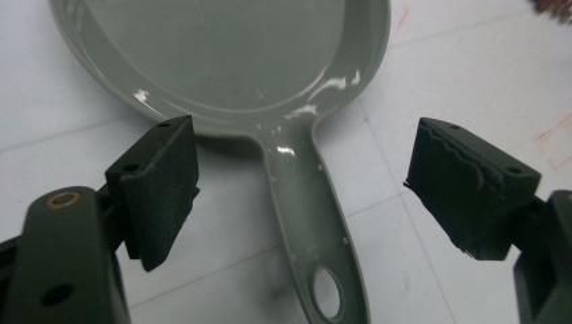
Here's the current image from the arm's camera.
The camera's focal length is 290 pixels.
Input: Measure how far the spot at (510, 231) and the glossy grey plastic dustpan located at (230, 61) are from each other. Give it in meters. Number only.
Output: 0.153
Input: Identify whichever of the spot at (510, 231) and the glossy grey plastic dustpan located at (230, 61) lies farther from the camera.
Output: glossy grey plastic dustpan located at (230, 61)
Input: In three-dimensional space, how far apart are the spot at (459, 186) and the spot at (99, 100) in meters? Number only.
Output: 0.169
